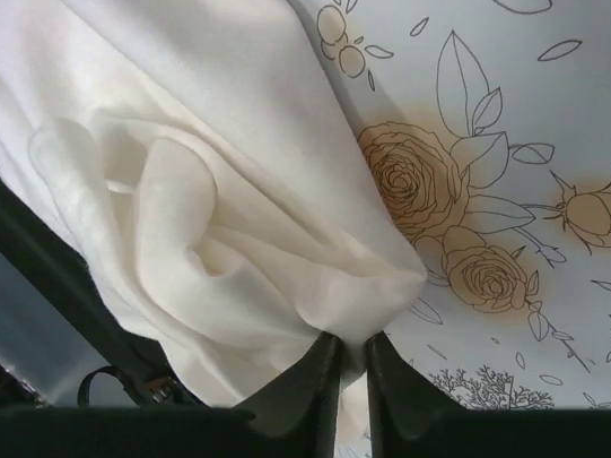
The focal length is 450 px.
remaining stroke from fingertips to the cloth at [172, 132]	4.7 cm
lateral correction for the cloth at [172, 132]	left
